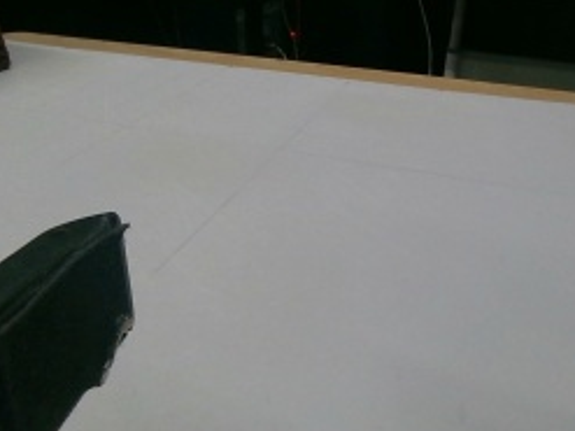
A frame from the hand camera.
Prompt: Are the camera and pixel 75,171 separated by more than 0.1m? Yes or no?
Response: Yes.

Prompt: How much farther away does pixel 499,59 sit than pixel 445,392?
Response: 1.382m farther.

Prompt: Pixel 399,82 and pixel 168,99: which is further from the camera?
Response: Pixel 399,82, by depth.

Prompt: What's the distance between pixel 550,45 and pixel 499,59?
Response: Around 0.153m, point to point.

Prompt: Check whether the distance from the camera to pixel 138,362 is below 0.14m. Yes or no?
Response: No.

Prompt: Depth of pixel 550,45 from the viewer?
Response: Pixel 550,45 sits about 1.463m away.

